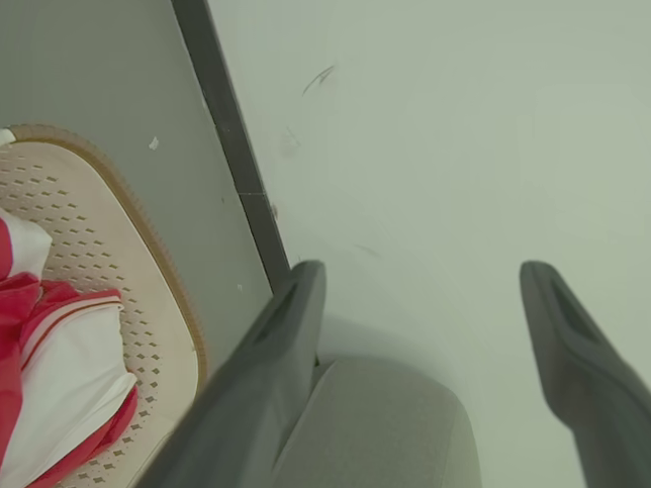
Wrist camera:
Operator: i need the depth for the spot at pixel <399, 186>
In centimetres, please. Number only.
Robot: 63.9
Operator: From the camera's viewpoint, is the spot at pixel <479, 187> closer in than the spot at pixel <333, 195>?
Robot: Yes
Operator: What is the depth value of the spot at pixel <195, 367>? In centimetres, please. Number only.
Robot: 47.0
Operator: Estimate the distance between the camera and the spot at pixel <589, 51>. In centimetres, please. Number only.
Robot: 45.9
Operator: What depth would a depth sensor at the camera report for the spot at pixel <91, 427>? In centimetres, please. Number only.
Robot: 43.9
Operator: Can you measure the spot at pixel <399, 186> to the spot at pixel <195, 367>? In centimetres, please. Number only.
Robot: 32.2
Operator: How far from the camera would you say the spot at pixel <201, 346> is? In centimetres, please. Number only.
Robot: 47.0
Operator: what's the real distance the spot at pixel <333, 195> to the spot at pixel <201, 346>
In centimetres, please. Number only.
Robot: 29.3
